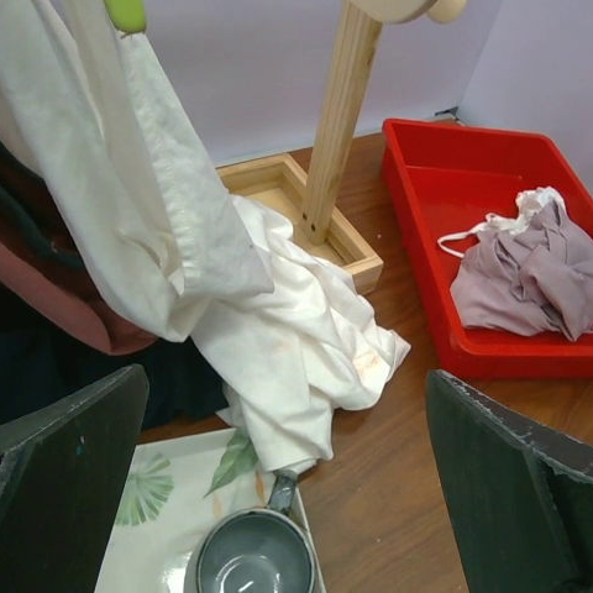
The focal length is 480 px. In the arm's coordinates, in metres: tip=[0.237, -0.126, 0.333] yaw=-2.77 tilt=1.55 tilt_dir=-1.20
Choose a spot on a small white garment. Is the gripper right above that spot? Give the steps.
Small white garment: pixel (300, 351)
Spot straight below the gripper: (245, 577)
Error right in the image ≈ 0.036 m
Error up in the image ≈ 0.189 m
Image right, in the arm's axes = (cos(yaw), sin(yaw)) = (cos(-2.77), sin(-2.77)) = (-0.932, -0.363)
Image up, in the arm's axes = (-sin(yaw), cos(yaw)) = (0.363, -0.932)
Move = error right × image right + error up × image up = 0.036 × (-0.932, -0.363) + 0.189 × (0.363, -0.932) = (0.035, -0.189) m
Target = tip + move = (0.237, -0.126) + (0.035, -0.189) = (0.272, -0.315) m
Distance to move = √(0.035² + (-0.189)²) = 0.192 m
Lined up (within 0.02 m)? 0.192 ≥ 0.02, so no
